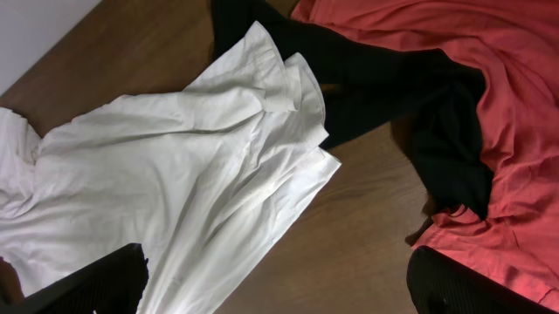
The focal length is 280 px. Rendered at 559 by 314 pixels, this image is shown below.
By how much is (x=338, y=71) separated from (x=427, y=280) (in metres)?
0.29

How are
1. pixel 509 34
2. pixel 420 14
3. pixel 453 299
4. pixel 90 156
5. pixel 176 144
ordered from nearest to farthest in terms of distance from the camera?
pixel 453 299, pixel 509 34, pixel 420 14, pixel 176 144, pixel 90 156

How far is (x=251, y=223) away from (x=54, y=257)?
39.0cm

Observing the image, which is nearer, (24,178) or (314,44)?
(314,44)

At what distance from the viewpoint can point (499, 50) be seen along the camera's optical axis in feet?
0.91

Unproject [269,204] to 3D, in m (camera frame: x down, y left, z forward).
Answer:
(0.067, 0.011, 0.394)

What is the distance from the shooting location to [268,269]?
0.41 meters

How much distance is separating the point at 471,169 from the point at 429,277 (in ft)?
0.90

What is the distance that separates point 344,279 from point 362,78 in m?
0.27

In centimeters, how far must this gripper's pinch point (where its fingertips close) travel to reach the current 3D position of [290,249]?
31.9

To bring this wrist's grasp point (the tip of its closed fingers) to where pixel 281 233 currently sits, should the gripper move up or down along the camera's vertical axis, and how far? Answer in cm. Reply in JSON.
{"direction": "down", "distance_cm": 7.3}

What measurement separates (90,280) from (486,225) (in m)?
0.37

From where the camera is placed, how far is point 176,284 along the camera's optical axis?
1.477 ft

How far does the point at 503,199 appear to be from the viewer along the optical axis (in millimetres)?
294

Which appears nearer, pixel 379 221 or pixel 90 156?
pixel 379 221

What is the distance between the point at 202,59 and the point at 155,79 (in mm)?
81

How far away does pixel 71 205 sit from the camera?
48.3cm

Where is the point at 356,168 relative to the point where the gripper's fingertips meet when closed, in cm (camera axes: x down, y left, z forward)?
(-1.9, -10.2, 26.6)

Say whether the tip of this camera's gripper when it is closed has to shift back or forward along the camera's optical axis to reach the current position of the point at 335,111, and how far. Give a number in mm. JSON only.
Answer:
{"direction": "forward", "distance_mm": 250}

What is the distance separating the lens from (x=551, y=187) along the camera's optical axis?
27.4 centimetres

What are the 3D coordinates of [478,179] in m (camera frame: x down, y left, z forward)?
(0.025, -0.216, 0.302)

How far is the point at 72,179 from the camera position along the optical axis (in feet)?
1.56

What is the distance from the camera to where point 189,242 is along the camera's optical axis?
43.4cm

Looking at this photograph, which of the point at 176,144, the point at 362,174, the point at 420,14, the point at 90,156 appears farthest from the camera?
the point at 90,156

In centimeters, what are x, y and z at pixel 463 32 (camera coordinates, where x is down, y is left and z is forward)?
(-12.5, -18.9, 28.5)

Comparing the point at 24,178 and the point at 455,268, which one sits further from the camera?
the point at 24,178

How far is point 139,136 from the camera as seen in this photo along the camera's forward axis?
0.44 metres
